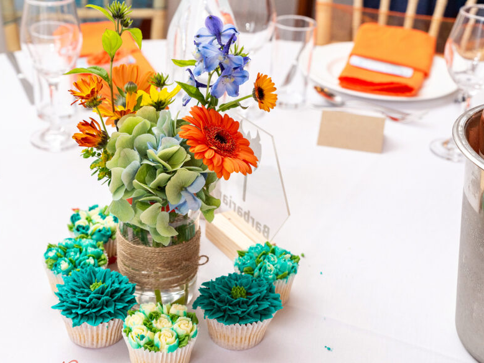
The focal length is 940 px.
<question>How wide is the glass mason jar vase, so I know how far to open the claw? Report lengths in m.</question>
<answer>I'd say 0.10 m.</answer>
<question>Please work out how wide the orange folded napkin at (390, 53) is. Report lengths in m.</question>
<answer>0.16 m or so.</answer>
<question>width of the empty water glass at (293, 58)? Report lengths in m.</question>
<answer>Around 0.06 m, I'd say.</answer>
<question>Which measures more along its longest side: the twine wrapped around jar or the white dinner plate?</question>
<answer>The white dinner plate.</answer>
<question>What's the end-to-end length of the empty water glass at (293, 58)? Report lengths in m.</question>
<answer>That's around 0.14 m.</answer>
